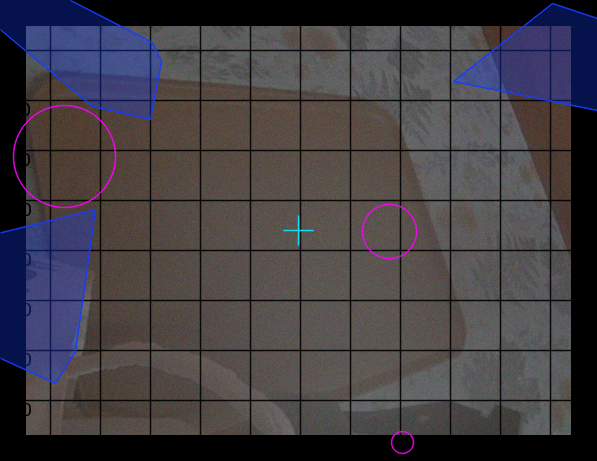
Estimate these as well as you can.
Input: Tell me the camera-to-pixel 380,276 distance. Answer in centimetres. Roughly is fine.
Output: 54
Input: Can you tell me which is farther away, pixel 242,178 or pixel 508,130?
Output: pixel 508,130
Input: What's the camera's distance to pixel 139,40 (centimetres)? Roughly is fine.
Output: 47
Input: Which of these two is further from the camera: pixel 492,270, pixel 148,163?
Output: pixel 492,270
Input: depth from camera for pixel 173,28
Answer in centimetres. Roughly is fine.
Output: 49
